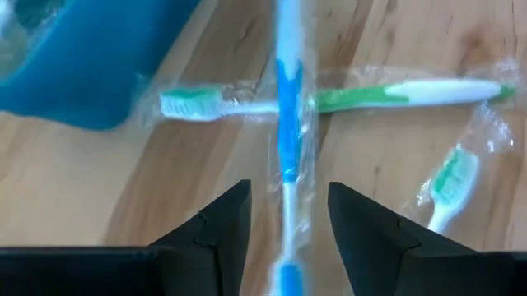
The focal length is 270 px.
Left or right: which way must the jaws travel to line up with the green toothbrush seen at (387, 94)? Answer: Right
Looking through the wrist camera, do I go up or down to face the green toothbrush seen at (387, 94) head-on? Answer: Up
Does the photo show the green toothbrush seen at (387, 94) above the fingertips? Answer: Yes
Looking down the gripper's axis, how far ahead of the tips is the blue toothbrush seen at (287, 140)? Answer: 3.0 centimeters
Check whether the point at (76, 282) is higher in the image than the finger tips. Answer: No
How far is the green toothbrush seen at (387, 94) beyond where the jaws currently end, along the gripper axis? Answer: 4.6 centimeters
